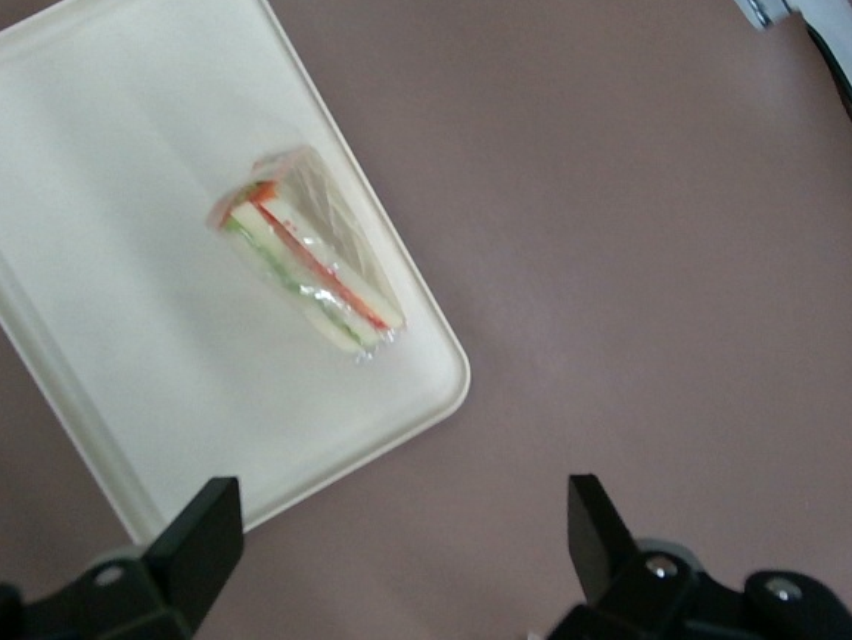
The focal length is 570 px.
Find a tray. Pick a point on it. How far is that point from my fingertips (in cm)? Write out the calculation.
Where the fingertips would meet: at (410, 482), depth ~ 15.5 cm
Tray: at (130, 102), depth ~ 39.6 cm
Ahead = object depth - fingertip depth = 39.6 - 15.5 = 24.1 cm
Right of the fingertips ~ -21.2 cm
Down from the fingertips ~ -18.3 cm
Straight-line distance = sqrt(ahead**2 + right**2 + down**2) = sqrt(24.1**2 + (-21.2)**2 + (-18.3)**2) = 36.9 cm
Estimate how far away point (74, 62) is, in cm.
39.3
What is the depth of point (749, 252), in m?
0.437
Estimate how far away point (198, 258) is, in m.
0.402
